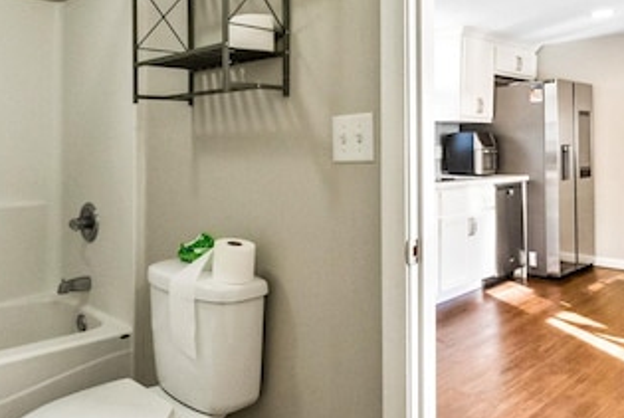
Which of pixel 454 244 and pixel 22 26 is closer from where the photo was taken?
pixel 22 26

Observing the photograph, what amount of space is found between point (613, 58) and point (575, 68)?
29 centimetres

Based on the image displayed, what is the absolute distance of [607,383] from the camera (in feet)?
9.68

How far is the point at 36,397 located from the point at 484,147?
4.11 metres

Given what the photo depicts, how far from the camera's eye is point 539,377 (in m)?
2.95

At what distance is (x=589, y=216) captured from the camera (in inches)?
215

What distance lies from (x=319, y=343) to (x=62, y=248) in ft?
4.87

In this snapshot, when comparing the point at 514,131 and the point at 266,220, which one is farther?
the point at 514,131

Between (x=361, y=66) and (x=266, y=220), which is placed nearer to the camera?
(x=361, y=66)

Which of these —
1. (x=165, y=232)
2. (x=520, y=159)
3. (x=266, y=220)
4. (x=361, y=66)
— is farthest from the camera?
(x=520, y=159)

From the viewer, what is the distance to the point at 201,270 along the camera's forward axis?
4.73 feet

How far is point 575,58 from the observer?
556 cm

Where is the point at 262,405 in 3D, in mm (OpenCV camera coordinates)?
(-164, 561, 1537)

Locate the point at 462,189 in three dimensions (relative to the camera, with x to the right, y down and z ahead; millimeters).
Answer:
(1043, -171, 4160)

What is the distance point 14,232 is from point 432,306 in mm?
1823

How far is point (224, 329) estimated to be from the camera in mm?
1394

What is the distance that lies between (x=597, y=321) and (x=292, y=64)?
130 inches

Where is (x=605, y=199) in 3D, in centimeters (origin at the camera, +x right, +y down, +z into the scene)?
(263, -14, 559)

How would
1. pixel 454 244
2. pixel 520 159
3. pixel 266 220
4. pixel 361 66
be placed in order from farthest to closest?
1. pixel 520 159
2. pixel 454 244
3. pixel 266 220
4. pixel 361 66

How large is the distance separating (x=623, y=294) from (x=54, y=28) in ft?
14.9

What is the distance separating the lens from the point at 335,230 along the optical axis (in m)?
1.35

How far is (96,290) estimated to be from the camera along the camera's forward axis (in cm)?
205

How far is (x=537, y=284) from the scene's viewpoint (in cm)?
488
